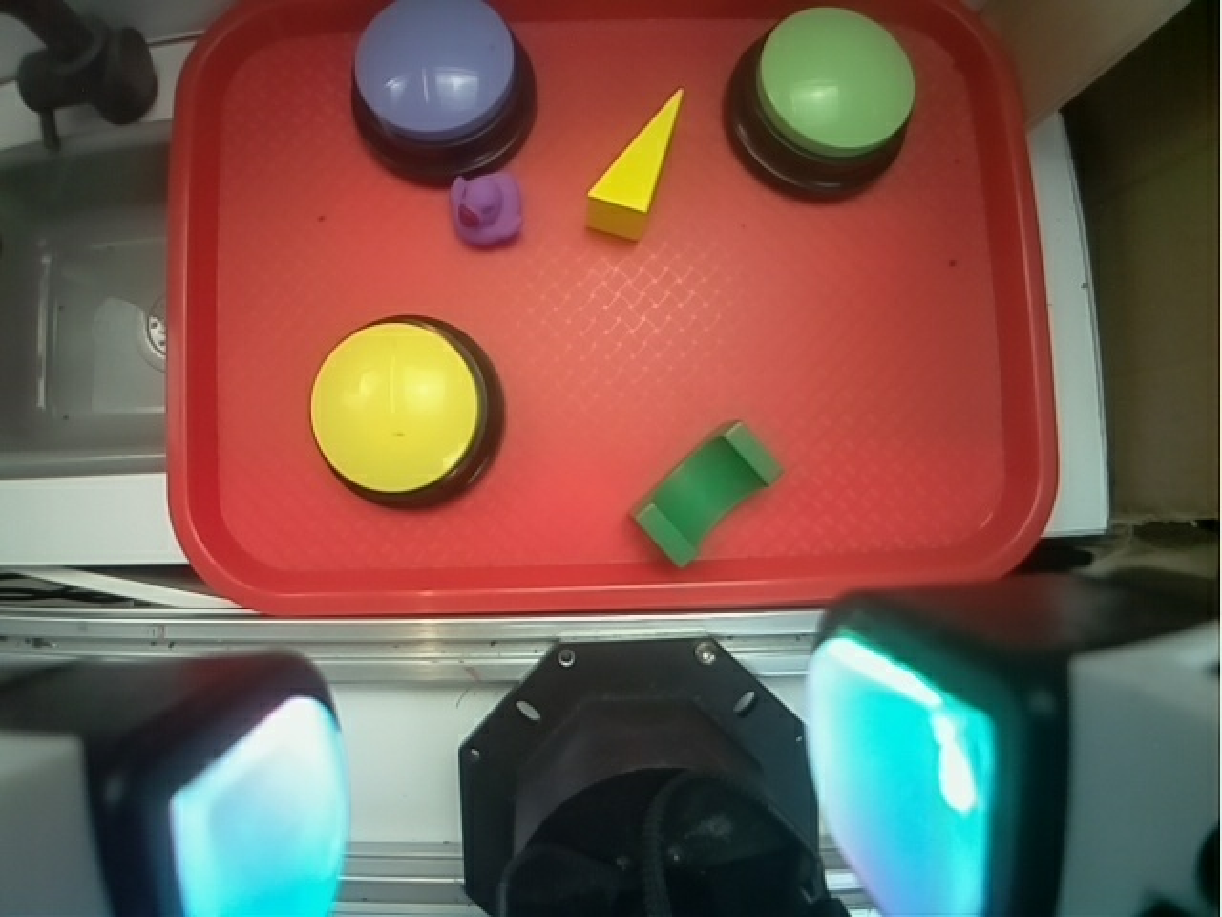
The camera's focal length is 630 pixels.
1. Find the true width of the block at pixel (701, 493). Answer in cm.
Looks like 3.1 centimeters.
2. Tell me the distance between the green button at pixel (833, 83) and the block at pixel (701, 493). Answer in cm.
That's roughly 19.1 centimeters.
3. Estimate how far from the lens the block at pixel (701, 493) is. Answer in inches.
Estimated at 11.0 inches.
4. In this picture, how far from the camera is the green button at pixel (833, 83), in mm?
Looks like 268 millimeters.
